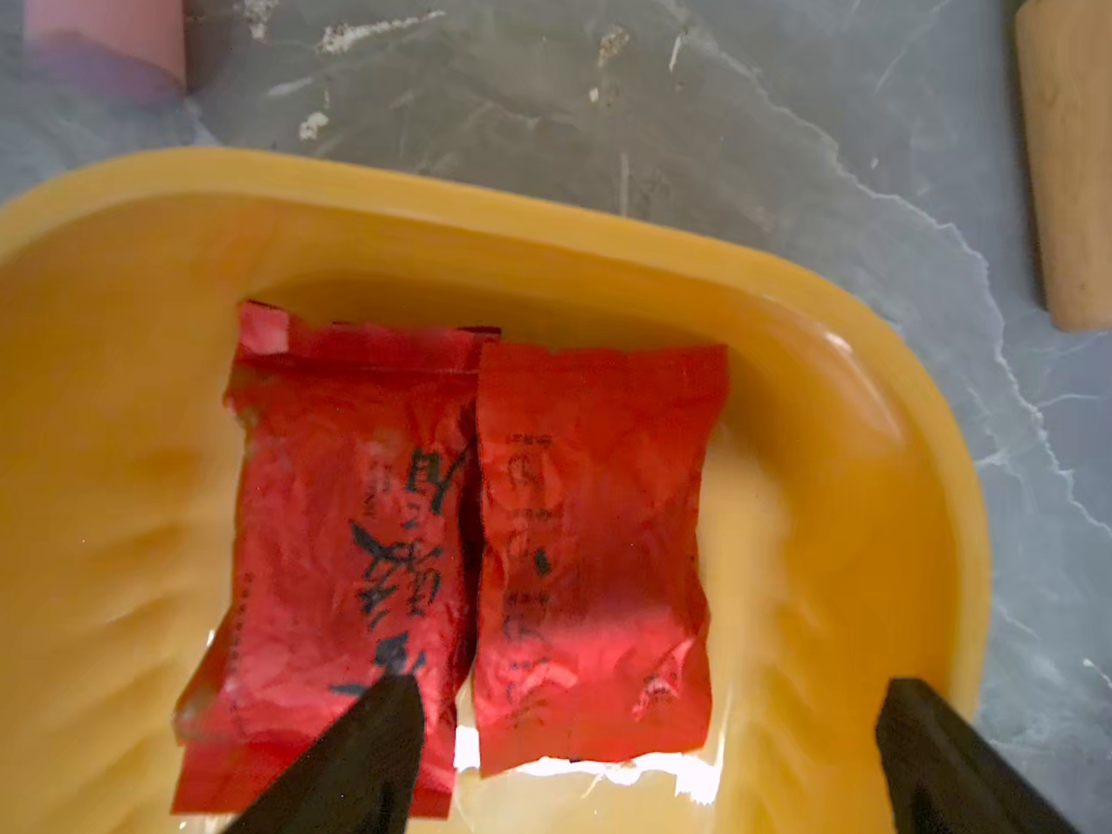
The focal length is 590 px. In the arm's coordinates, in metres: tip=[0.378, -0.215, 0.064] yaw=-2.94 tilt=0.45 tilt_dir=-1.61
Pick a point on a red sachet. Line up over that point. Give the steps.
Red sachet: at (593, 685)
Going straight down, the gripper lands at: (627, 641)
Offset right in the picture: about -0.007 m
Offset up in the picture: about -0.010 m
Picture right, in the arm's axes = (cos(yaw), sin(yaw)) = (cos(-2.94), sin(-2.94)) = (-0.980, -0.200)
Picture up, in the arm's axes = (-sin(yaw), cos(yaw)) = (0.200, -0.980)
Move = offset right * picture right + offset up * picture up = -0.007 * (-0.980, -0.200) + (-0.010) * (0.200, -0.980) = (0.005, 0.011) m
Target = tip + move = (0.378, -0.215) + (0.005, 0.011) = (0.383, -0.204) m
Distance to move = sqrt(0.005^2 + 0.011^2) = 0.012 m
Already lined up (within 0.02 m)? 0.012 < 0.02, so yes
